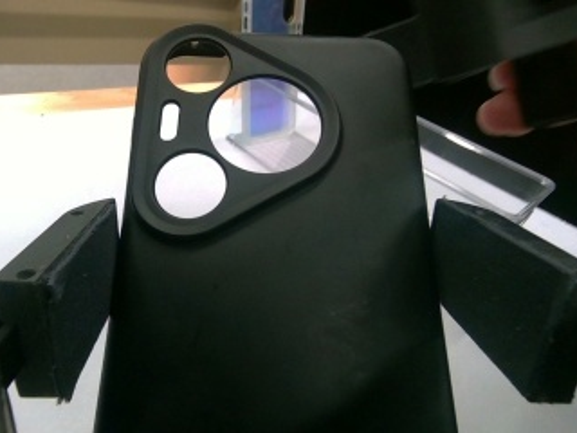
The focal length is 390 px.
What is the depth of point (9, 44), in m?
1.313
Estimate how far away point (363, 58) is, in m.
0.105
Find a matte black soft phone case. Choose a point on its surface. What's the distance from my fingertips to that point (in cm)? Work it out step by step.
Where the fingertips would meet: at (267, 223), depth: about 11.2 cm
Matte black soft phone case: at (276, 331), depth: about 8.7 cm
Forward = object depth - fingertip depth = 8.7 - 11.2 = -2.5 cm
Right of the fingertips: about 0.0 cm
Down from the fingertips: about 2.4 cm
Straight-line distance = sqrt(forward^2 + right^2 + down^2) = sqrt((-2.5)^2 + 0.0^2 + 2.4^2) = 3.5 cm
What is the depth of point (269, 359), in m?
0.086
